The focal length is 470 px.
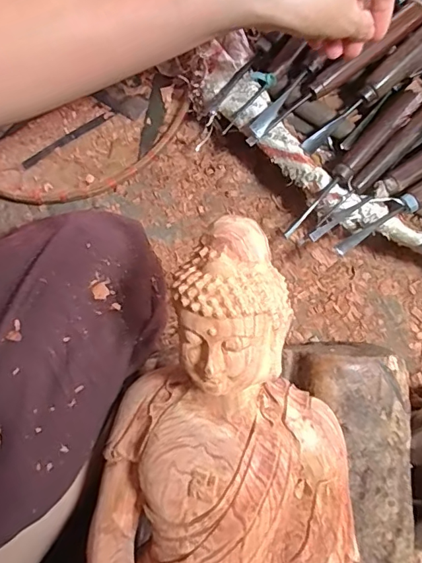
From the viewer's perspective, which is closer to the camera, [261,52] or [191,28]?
[191,28]

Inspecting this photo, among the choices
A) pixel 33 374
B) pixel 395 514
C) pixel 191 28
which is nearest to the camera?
pixel 191 28

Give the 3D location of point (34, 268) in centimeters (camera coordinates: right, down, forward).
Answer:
(-12.1, -1.1, 32.5)

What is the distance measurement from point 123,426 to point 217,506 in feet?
0.244

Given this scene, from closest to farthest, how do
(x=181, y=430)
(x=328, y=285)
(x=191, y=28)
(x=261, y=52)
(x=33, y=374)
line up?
(x=191, y=28)
(x=181, y=430)
(x=33, y=374)
(x=261, y=52)
(x=328, y=285)

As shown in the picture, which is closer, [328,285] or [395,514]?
[395,514]

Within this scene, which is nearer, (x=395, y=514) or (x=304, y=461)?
(x=304, y=461)

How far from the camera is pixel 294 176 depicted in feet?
1.286

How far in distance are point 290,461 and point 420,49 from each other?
0.326m

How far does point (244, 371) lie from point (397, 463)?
6.37 inches

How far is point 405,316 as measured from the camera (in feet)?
1.464

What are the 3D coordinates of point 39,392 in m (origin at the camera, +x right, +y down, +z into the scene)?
(-0.109, 0.068, 0.313)

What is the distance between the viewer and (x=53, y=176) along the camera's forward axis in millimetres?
451

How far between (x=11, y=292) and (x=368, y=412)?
258 mm

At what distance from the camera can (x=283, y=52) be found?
14.76 inches

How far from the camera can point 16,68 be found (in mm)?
234

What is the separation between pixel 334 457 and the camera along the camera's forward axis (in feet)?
0.907

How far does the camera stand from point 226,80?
15.28 inches

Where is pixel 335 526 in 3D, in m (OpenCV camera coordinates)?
(0.068, 0.130, 0.279)

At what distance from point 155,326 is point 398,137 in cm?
24.8

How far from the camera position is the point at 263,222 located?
448 millimetres

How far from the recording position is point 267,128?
0.381 metres

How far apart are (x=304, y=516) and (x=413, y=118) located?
0.988 feet
